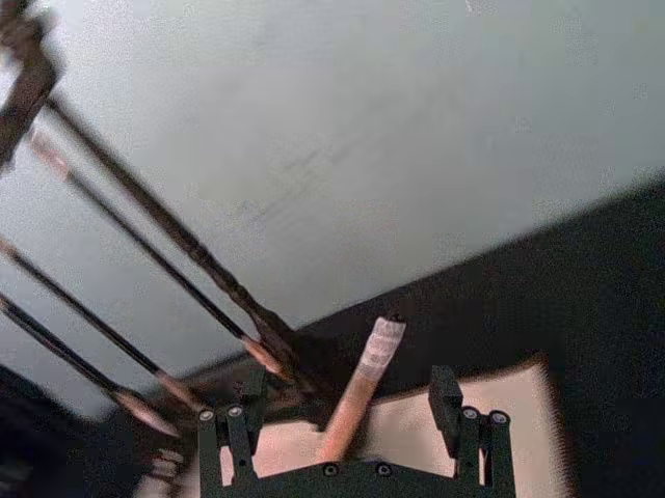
ok so the point at (104, 212) and the point at (466, 241), which one is further away from the camera in this shot the point at (466, 241)
Of the point at (408, 18) and the point at (198, 271), which one is farther from the camera? the point at (198, 271)
Camera distance of the point at (519, 395)? 27.2cm
